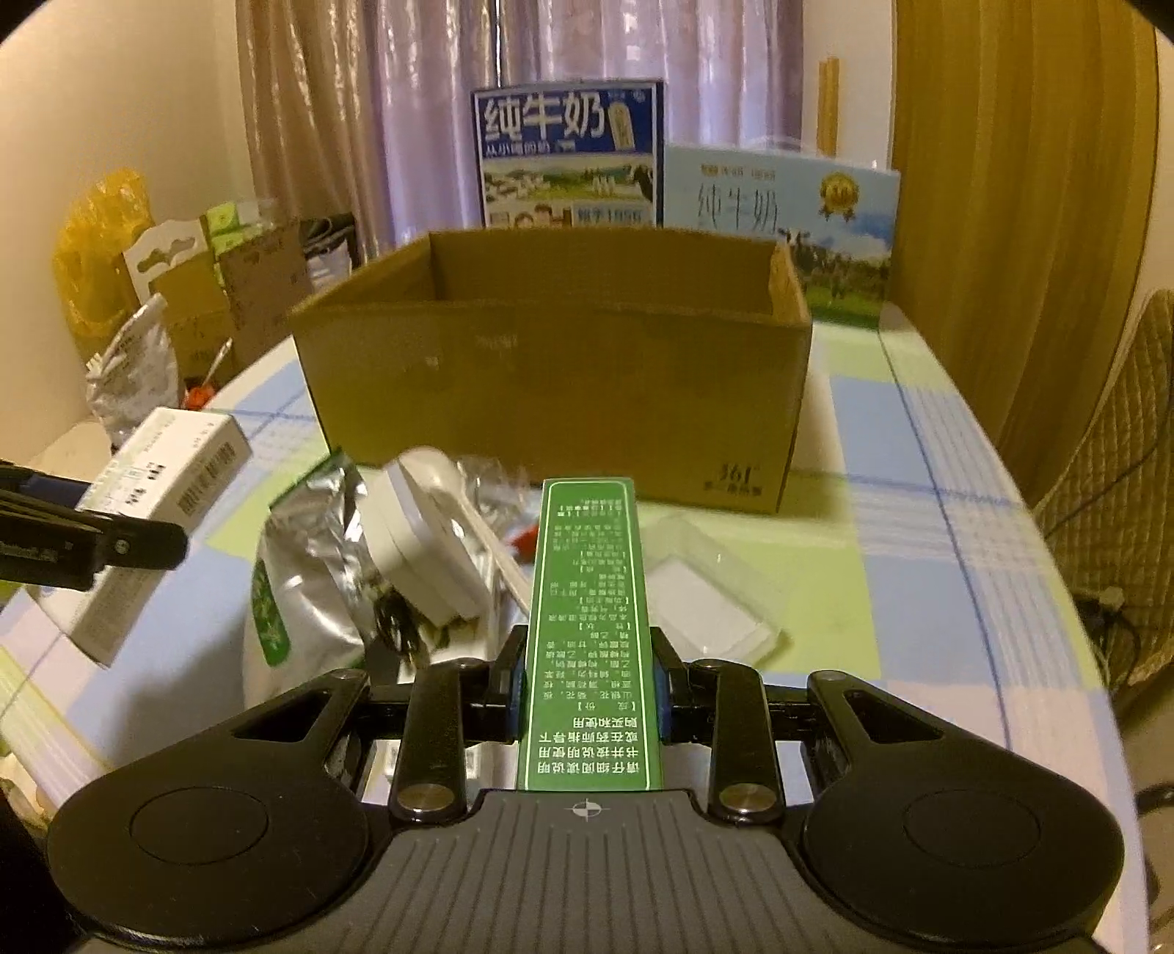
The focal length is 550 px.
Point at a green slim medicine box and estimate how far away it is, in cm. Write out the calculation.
Location: (588, 624)
Edge pixels: (528, 635), (650, 635)
Span in pixels = 650 - 528 = 122 px
Physical span: about 2.7 cm
Distance = focal length * physical span / span in pixels = 550 * 2.7 / 122 = 12.2 cm
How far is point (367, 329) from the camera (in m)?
0.316
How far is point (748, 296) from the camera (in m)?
0.445
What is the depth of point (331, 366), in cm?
34.3
